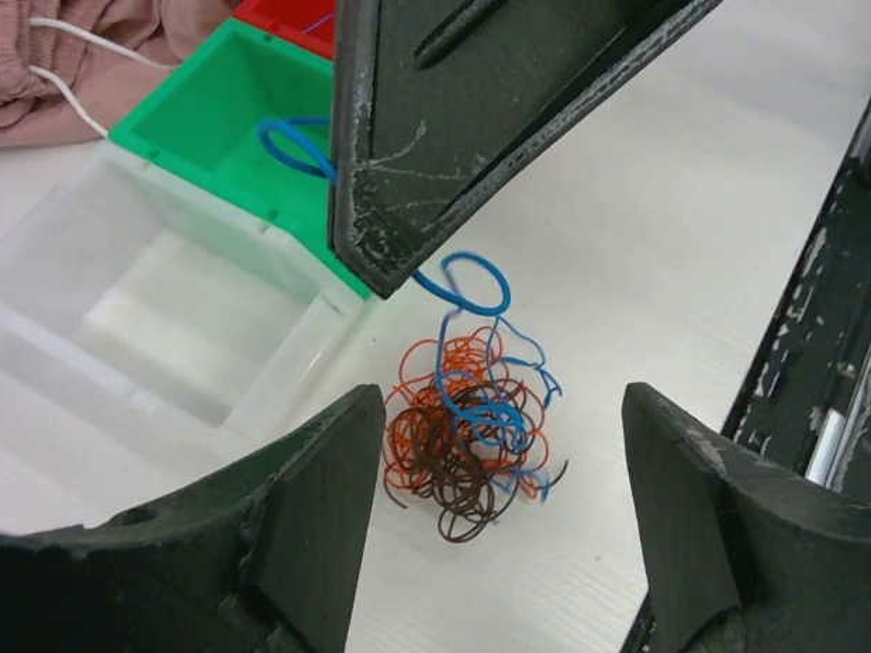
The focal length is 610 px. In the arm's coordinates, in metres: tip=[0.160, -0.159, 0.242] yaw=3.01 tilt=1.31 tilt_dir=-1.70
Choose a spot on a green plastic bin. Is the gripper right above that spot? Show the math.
Green plastic bin: at (206, 118)
Where the gripper would land: (497, 510)
Offset right in the picture ≈ -0.204 m
Offset up in the picture ≈ 0.254 m
Picture right, in the arm's axes = (cos(yaw), sin(yaw)) = (cos(3.01), sin(3.01)) = (-0.991, 0.131)
Picture up, in the arm's axes = (-sin(yaw), cos(yaw)) = (-0.131, -0.991)
Move = offset right * picture right + offset up * picture up = -0.204 * (-0.991, 0.131) + 0.254 * (-0.131, -0.991) = (0.169, -0.278) m
Target = tip + move = (0.160, -0.159) + (0.169, -0.278) = (0.329, -0.437) m
Distance to move = sqrt(0.169^2 + (-0.278)^2) = 0.325 m
Lined up (within 0.02 m)? 0.325 >= 0.02, so no
